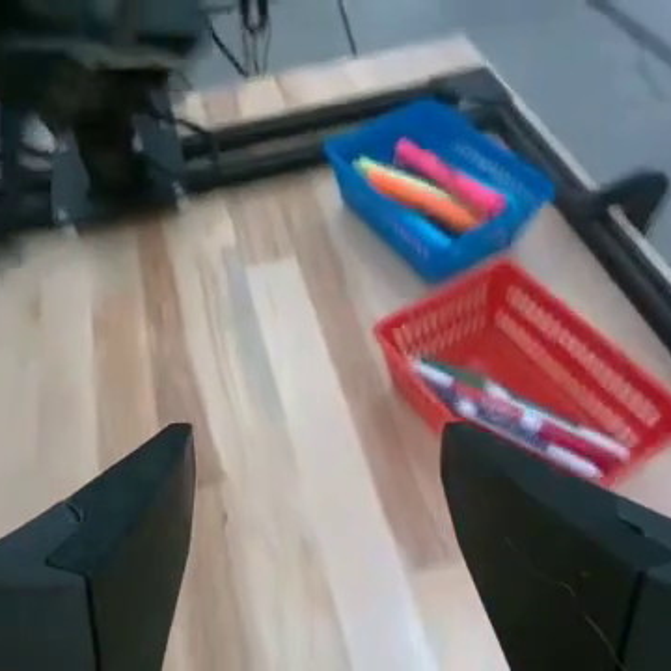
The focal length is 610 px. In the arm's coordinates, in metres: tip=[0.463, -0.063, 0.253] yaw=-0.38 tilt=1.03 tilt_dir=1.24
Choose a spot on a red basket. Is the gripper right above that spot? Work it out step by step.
Red basket: pixel (532, 381)
Where the gripper would land: below the image
Offset right in the image: about 0.155 m
Offset up in the image: about 0.178 m
Image right, in the arm's axes = (cos(yaw), sin(yaw)) = (cos(-0.38), sin(-0.38)) = (0.929, -0.371)
Image up, in the arm's axes = (-sin(yaw), cos(yaw)) = (0.371, 0.929)
Move = offset right * image right + offset up * image up = 0.155 * (0.929, -0.371) + 0.178 * (0.371, 0.929) = (0.210, 0.108) m
New position = tip + move = (0.463, -0.063) + (0.210, 0.108) = (0.673, 0.045) m
Distance to move = sqrt(0.210^2 + 0.108^2) = 0.236 m
Lined up (within 0.02 m)? 0.236 >= 0.02, so no
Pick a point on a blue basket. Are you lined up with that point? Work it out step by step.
Blue basket: pixel (438, 183)
Where the gripper would land: below the image
Offset right in the image: about 0.121 m
Offset up in the image: about 0.361 m
Image right, in the arm's axes = (cos(yaw), sin(yaw)) = (cos(-0.38), sin(-0.38)) = (0.929, -0.371)
Image up, in the arm's axes = (-sin(yaw), cos(yaw)) = (0.371, 0.929)
Move = offset right * image right + offset up * image up = 0.121 * (0.929, -0.371) + 0.361 * (0.371, 0.929) = (0.246, 0.290) m
New position = tip + move = (0.463, -0.063) + (0.246, 0.290) = (0.709, 0.227) m
Distance to move = sqrt(0.246^2 + 0.290^2) = 0.380 m
Lined up (within 0.02 m)? 0.380 >= 0.02, so no
